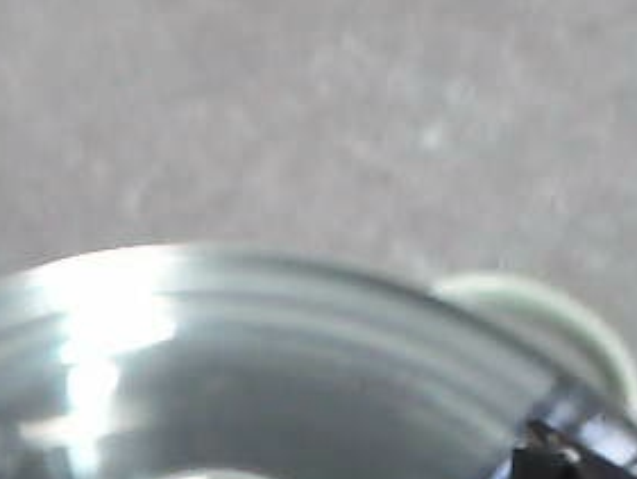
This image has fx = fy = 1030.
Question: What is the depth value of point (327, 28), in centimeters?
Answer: 59 cm

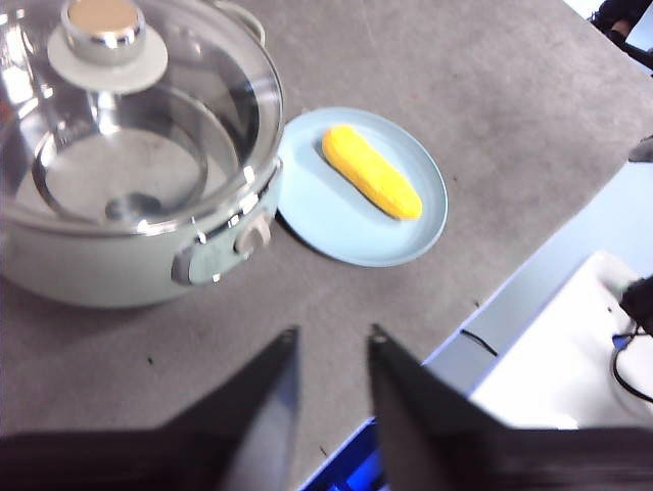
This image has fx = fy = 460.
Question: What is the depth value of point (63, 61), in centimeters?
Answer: 29 cm

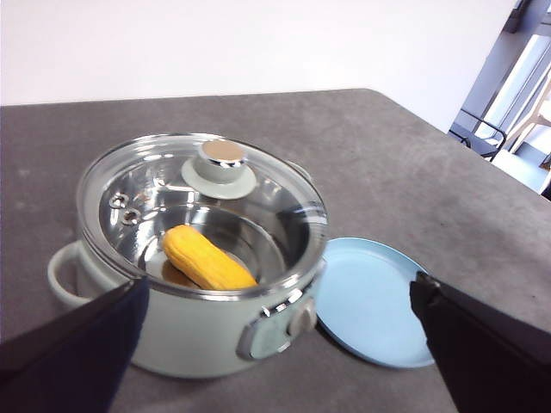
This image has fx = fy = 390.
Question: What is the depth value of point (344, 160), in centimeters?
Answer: 81 cm

